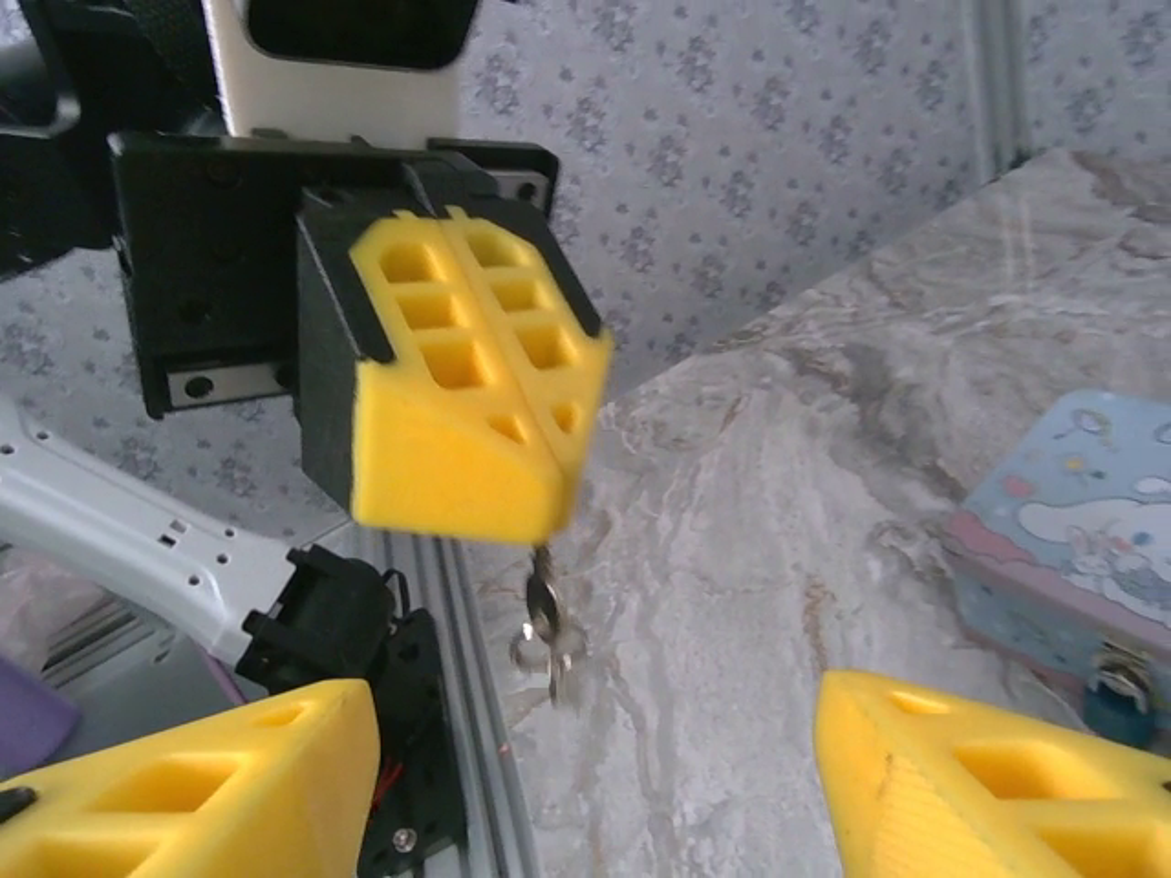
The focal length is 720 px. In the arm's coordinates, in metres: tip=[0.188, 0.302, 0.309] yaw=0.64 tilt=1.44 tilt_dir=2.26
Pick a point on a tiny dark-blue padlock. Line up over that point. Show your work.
Tiny dark-blue padlock: at (1120, 703)
Spot straight below the gripper: below the picture
Error right in the picture ≈ 0.139 m
Error up in the picture ≈ 0.130 m
Picture right, in the arm's axes = (cos(yaw), sin(yaw)) = (cos(0.64), sin(0.64)) = (0.802, 0.597)
Picture up, in the arm's axes = (-sin(yaw), cos(yaw)) = (-0.597, 0.802)
Move = error right × picture right + error up × picture up = 0.139 × (0.802, 0.597) + 0.130 × (-0.597, 0.802) = (0.034, 0.187) m
New position = tip + move = (0.188, 0.302) + (0.034, 0.187) = (0.222, 0.489) m
Length of the move = √(0.034² + 0.187²) = 0.190 m
Lined up before the move (within 0.02 m)? 0.190 ≥ 0.02, so no
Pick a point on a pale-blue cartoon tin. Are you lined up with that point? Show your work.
Pale-blue cartoon tin: at (1080, 531)
Spot straight below the gripper: below the picture
Error right in the picture ≈ 0.153 m
Error up in the picture ≈ 0.183 m
Picture right, in the arm's axes = (cos(yaw), sin(yaw)) = (cos(0.64), sin(0.64)) = (0.802, 0.597)
Picture up, in the arm's axes = (-sin(yaw), cos(yaw)) = (-0.597, 0.802)
Move = error right × picture right + error up × picture up = 0.153 × (0.802, 0.597) + 0.183 × (-0.597, 0.802) = (0.013, 0.238) m
New position = tip + move = (0.188, 0.302) + (0.013, 0.238) = (0.201, 0.540) m
Length of the move = √(0.013² + 0.238²) = 0.238 m
Lined up (within 0.02 m)? 0.238 ≥ 0.02, so no
